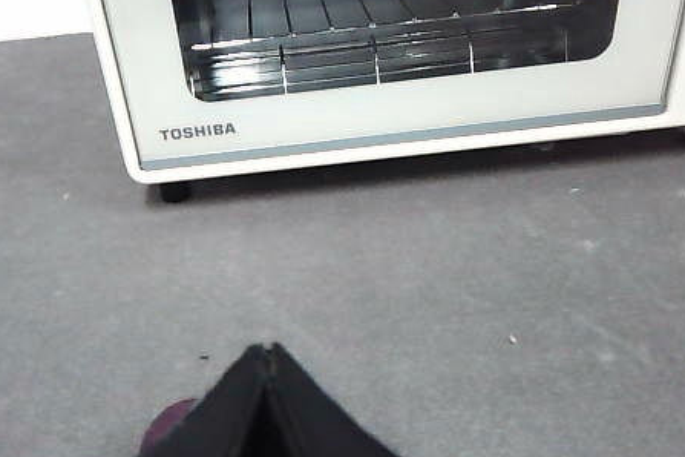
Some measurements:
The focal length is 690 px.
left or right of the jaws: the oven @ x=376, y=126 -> right
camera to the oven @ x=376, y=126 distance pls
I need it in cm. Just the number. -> 38.5
